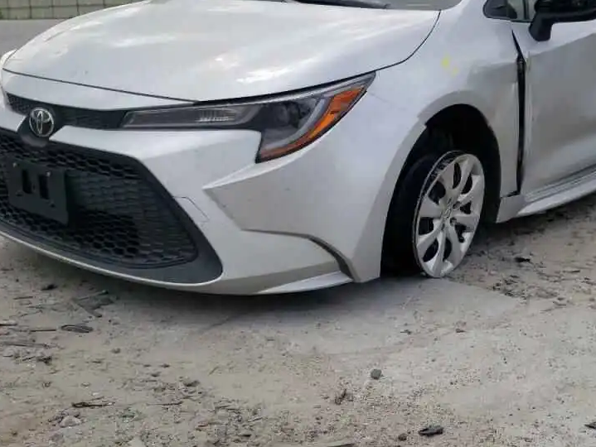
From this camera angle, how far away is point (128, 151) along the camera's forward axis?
10.1 feet

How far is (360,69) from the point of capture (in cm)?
318

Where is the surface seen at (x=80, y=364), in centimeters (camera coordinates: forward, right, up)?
(305, -71, -46)

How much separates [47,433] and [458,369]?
50.3 inches

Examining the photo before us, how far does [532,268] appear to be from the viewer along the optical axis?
3909 mm

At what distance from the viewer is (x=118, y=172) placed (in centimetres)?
315

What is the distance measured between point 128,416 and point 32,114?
126 cm

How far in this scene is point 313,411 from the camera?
2727 millimetres

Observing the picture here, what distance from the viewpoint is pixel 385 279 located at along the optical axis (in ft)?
12.1

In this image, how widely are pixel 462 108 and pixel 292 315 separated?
1.06 meters

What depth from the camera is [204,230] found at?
3109 millimetres

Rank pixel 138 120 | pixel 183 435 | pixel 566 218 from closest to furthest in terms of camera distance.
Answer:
pixel 183 435, pixel 138 120, pixel 566 218

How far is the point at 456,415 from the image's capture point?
268cm

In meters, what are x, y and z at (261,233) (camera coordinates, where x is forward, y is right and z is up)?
(3.13, -0.12, -0.03)

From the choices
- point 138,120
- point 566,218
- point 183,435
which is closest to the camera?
point 183,435

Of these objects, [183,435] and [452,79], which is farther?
[452,79]

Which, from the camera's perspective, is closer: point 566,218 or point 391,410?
point 391,410

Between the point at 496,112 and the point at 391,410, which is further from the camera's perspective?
the point at 496,112

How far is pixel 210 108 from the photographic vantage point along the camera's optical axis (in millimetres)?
3062

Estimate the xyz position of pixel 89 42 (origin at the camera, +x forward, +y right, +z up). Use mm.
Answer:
(3569, -817, 714)

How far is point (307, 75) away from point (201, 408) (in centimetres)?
116

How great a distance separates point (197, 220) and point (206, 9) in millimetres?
1230

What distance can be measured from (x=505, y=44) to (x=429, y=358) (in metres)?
1.46
